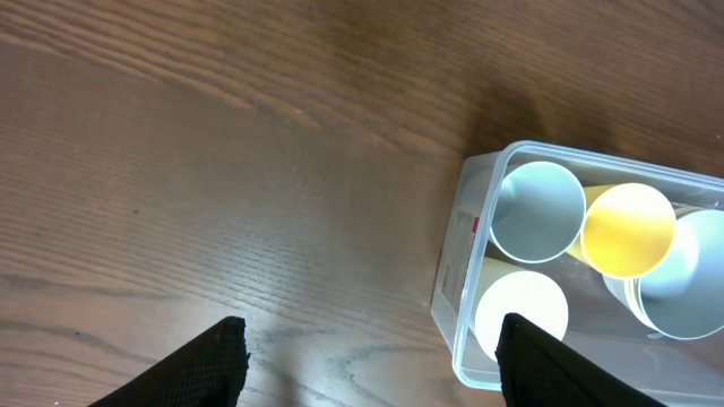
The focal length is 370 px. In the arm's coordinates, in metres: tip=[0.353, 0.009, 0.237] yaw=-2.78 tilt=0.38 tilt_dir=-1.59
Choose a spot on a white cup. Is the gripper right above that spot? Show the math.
White cup: pixel (539, 216)
Spot straight below the gripper: (324, 212)
Error right in the image ≈ 0.180 m
Error up in the image ≈ 0.001 m
Image right, in the arm's axes = (cos(yaw), sin(yaw)) = (cos(-2.78), sin(-2.78)) = (-0.935, -0.354)
Image up, in the arm's axes = (-sin(yaw), cos(yaw)) = (0.354, -0.935)
Move = error right · image right + error up · image up = 0.180 · (-0.935, -0.354) + 0.001 · (0.354, -0.935) = (-0.168, -0.065) m
Goal = tip + move = (0.353, 0.009) + (-0.168, -0.065) = (0.185, -0.056) m
Distance to move = √((-0.168)² + (-0.065)²) = 0.180 m
Lined up (within 0.02 m)? 0.180 ≥ 0.02, so no
